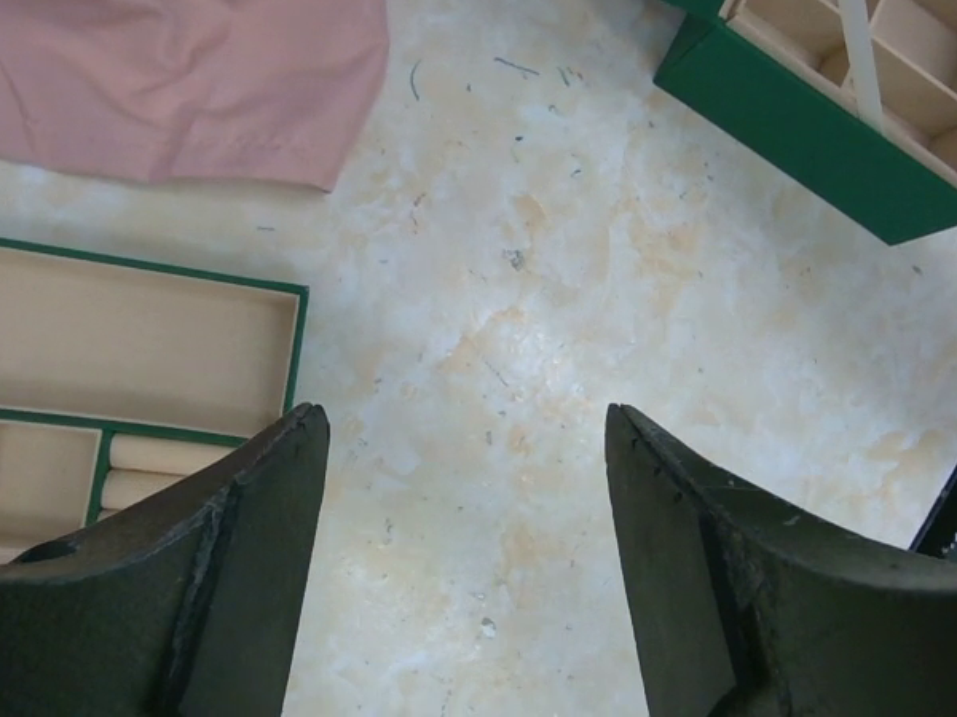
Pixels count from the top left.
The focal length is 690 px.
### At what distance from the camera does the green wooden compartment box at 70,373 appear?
0.282 meters.

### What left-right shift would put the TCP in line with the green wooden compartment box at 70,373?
Left by 0.162 meters.

